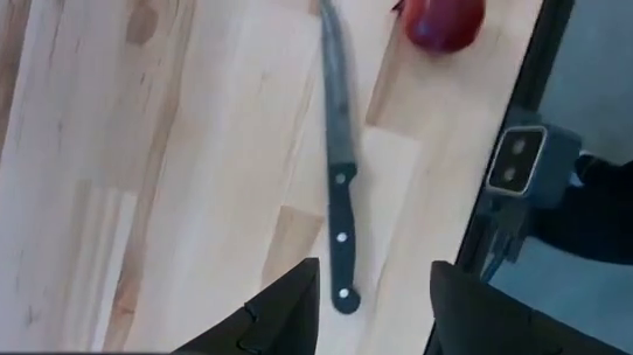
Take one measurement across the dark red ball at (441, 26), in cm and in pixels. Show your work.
Real span ≈ 4.6 cm
Edge pixels: (402, 26), (480, 26)
Apparent span = 480 - 402 = 78 px
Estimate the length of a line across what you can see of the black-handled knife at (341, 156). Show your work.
Real span ≈ 1.9 cm
Edge pixels: (327, 157), (355, 156)
Apparent span = √((355 - 327)² + (157 - 156)²) = 28 px
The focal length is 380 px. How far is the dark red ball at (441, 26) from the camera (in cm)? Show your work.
Depth = focal length · real span / apparent span = 380 · 4.6 / 78 = 22.4 cm
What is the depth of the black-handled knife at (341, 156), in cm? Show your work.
Depth = focal length · real span / apparent span = 380 · 1.9 / 28 = 25.8 cm
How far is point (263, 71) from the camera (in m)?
0.249
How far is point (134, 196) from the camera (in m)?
0.255
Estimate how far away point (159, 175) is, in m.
0.254
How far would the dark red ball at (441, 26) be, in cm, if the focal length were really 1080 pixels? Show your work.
Depth = focal length · real span / apparent span = 1080 · 4.6 / 78 = 63.7 cm
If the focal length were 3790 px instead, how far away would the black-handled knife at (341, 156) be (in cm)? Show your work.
Depth = focal length · real span / apparent span = 3790 · 1.9 / 28 = 257.2 cm
